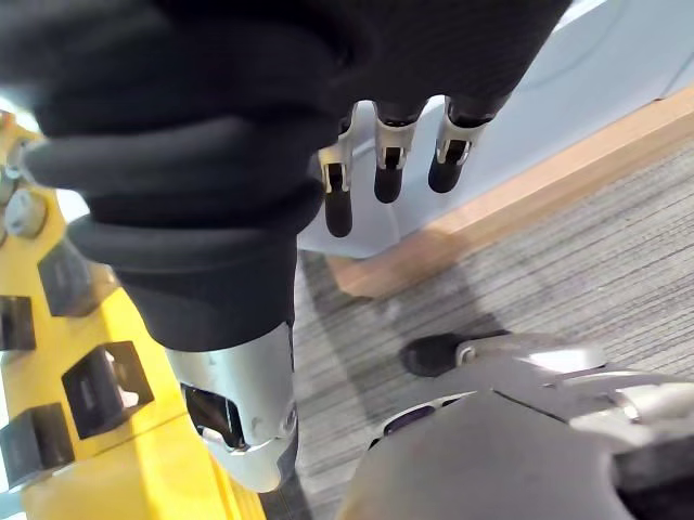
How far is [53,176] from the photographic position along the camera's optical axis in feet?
0.169

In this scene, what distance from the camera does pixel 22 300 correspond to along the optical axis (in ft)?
2.004

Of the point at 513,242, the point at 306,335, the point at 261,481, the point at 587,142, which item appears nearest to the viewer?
the point at 261,481

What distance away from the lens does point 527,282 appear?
1.791ft

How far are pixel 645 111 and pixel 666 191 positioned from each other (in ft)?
0.685

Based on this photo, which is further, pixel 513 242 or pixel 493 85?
pixel 513 242

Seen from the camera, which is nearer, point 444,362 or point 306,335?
point 444,362

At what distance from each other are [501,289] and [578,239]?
0.138m

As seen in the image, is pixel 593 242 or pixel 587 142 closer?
pixel 587 142

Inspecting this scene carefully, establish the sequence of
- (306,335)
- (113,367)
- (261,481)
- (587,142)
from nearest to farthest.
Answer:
(261,481) → (587,142) → (113,367) → (306,335)

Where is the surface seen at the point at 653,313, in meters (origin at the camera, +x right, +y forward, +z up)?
(0.462, 0.487, -0.062)

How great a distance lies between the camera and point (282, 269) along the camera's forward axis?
74mm

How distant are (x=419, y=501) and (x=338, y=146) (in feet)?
0.406

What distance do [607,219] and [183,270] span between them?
64.8 cm

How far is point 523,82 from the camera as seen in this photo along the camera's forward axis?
0.230 m

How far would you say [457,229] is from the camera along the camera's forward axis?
42.1 centimetres

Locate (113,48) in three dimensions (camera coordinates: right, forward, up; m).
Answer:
(-0.025, 0.036, 0.025)

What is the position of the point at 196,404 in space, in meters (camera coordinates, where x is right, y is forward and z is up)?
(-0.037, 0.085, -0.034)

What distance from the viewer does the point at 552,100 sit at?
269mm

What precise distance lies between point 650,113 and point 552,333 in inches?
12.51

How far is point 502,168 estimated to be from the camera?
36.5cm

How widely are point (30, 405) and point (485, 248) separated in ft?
2.769

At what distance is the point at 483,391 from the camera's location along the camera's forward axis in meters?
0.158
